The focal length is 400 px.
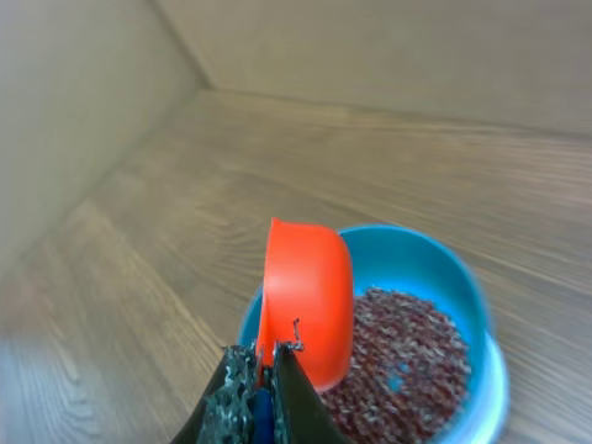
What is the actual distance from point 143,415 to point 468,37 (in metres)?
0.51

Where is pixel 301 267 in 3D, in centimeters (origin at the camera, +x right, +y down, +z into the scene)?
(0.2, 1.4, 12.9)

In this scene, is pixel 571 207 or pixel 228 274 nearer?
pixel 571 207

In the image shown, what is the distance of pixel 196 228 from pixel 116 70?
1.526ft

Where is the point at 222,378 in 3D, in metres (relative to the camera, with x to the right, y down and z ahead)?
(-0.014, 0.029, 0.074)

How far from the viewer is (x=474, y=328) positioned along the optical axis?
265 millimetres

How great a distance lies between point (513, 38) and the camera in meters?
0.37

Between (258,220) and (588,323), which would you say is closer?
(588,323)

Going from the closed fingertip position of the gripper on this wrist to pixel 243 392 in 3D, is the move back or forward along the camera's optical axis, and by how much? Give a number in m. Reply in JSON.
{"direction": "back", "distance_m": 0.026}

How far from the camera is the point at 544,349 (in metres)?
0.30

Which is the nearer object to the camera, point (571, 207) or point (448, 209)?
point (571, 207)

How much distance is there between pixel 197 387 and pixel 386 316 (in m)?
0.22

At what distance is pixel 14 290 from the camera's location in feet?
2.44

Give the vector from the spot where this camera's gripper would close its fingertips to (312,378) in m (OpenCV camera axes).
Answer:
(0.011, 0.013, 0.029)

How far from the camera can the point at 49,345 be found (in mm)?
576

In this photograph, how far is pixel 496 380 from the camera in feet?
0.89

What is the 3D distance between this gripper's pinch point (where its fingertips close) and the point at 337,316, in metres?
0.04

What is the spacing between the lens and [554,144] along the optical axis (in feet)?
1.34

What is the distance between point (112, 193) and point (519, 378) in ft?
2.55

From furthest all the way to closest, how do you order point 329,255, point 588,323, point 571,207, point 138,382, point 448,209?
point 138,382 → point 448,209 → point 571,207 → point 588,323 → point 329,255

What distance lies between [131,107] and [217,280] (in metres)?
0.57

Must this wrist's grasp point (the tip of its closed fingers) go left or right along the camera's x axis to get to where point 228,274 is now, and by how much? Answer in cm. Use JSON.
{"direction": "left", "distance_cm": 7.9}

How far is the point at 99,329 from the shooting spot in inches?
21.55

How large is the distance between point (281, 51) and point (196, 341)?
45.0 cm

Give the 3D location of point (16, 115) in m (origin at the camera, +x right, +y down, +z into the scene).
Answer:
(-0.552, -0.211, 0.750)

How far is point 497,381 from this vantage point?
0.27 metres

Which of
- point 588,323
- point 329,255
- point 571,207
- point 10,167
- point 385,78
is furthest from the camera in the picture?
point 10,167
